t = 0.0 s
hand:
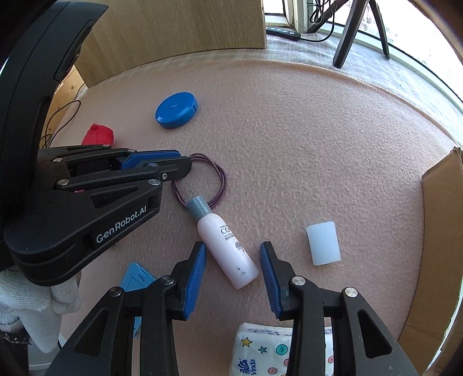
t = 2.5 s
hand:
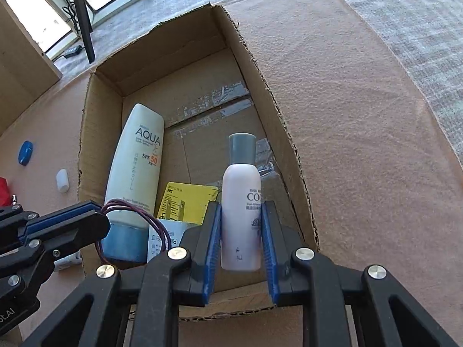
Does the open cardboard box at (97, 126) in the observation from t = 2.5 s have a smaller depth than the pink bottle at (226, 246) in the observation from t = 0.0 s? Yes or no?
no
